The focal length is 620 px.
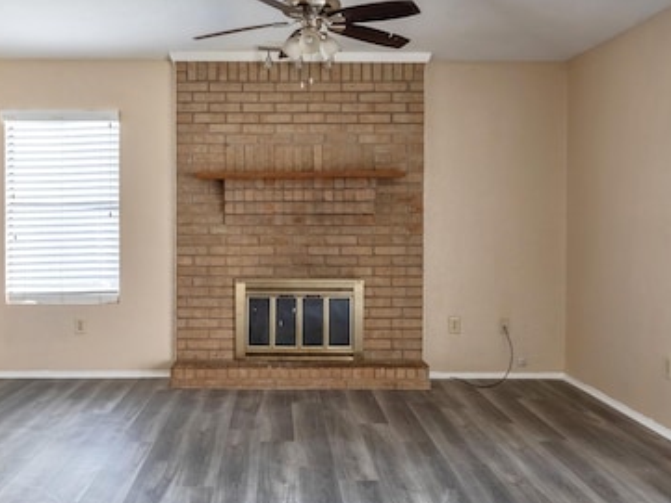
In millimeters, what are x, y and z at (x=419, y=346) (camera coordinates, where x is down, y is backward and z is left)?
(713, -4820, -623)

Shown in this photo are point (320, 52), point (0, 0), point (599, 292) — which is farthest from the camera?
point (599, 292)

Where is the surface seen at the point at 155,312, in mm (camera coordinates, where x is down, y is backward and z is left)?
(469, -4693, 1402)

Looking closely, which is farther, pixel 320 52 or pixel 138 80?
pixel 138 80

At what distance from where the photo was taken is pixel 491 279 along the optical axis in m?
4.92

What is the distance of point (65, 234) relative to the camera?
4614 millimetres

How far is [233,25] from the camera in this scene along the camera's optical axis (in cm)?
424

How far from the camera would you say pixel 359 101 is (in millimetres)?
4682

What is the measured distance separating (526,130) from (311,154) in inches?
66.6

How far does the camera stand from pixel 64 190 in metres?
4.58

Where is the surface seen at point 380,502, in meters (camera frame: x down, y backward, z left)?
(1.05, -2.69, -0.18)

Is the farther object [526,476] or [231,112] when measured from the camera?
[231,112]

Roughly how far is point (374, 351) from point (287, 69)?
225cm

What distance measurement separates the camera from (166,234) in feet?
15.3

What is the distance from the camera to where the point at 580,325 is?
4.71 m

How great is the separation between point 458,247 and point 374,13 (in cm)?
237

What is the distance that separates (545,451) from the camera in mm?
3349

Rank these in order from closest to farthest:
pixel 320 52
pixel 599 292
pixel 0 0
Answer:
pixel 320 52 < pixel 0 0 < pixel 599 292

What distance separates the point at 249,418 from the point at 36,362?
78.0 inches

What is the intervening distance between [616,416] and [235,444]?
7.71 ft

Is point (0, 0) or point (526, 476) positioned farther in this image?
point (0, 0)

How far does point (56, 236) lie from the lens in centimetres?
460

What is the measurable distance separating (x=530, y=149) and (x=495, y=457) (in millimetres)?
2559
